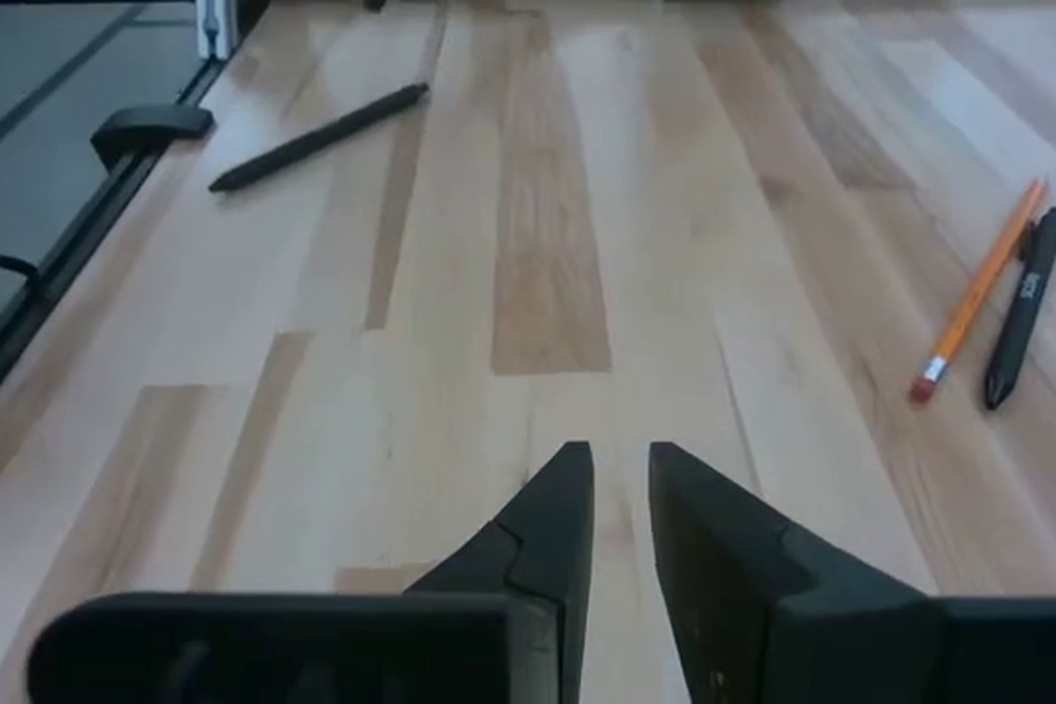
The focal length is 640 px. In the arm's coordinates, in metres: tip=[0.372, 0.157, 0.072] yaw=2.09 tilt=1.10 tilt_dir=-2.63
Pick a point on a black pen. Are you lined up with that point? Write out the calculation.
Black pen: at (397, 100)
Where the gripper would land if lowered straight down: (595, 642)
Offset right in the picture ≈ -0.107 m
Offset up in the picture ≈ 0.310 m
Picture right, in the arm's axes = (cos(yaw), sin(yaw)) = (cos(2.09), sin(2.09)) = (-0.496, 0.868)
Picture up, in the arm's axes = (-sin(yaw), cos(yaw)) = (-0.868, -0.496)
Move = offset right × picture right + offset up × picture up = -0.107 × (-0.496, 0.868) + 0.310 × (-0.868, -0.496) = (-0.216, -0.247) m
Goal = tip + move = (0.372, 0.157) + (-0.216, -0.247) = (0.156, -0.090) m
Distance to move = √((-0.216)² + (-0.247)²) = 0.328 m
Lined up (within 0.02 m)? 0.328 ≥ 0.02, so no
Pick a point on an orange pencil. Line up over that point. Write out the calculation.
Orange pencil: at (1002, 253)
Where the gripper would land if lowered straight down: (595, 642)
Offset right in the picture ≈ 0.189 m
Offset up in the picture ≈ 0.166 m
Picture right, in the arm's axes = (cos(yaw), sin(yaw)) = (cos(2.09), sin(2.09)) = (-0.496, 0.868)
Picture up, in the arm's axes = (-sin(yaw), cos(yaw)) = (-0.868, -0.496)
Move = offset right × picture right + offset up × picture up = 0.189 × (-0.496, 0.868) + 0.166 × (-0.868, -0.496) = (-0.238, 0.082) m
Goal = tip + move = (0.372, 0.157) + (-0.238, 0.082) = (0.134, 0.239) m
Distance to move = √((-0.238)² + 0.082²) = 0.252 m
Lined up already (within 0.02 m)? 0.252 ≥ 0.02, so no
